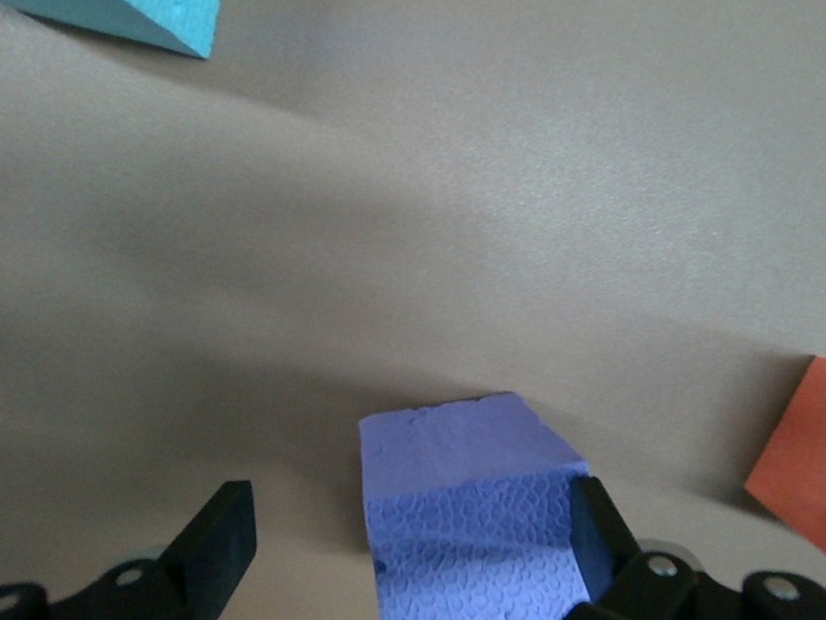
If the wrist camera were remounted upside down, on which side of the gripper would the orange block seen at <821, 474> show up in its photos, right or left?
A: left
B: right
A
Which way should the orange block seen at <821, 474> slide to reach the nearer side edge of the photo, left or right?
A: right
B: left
A
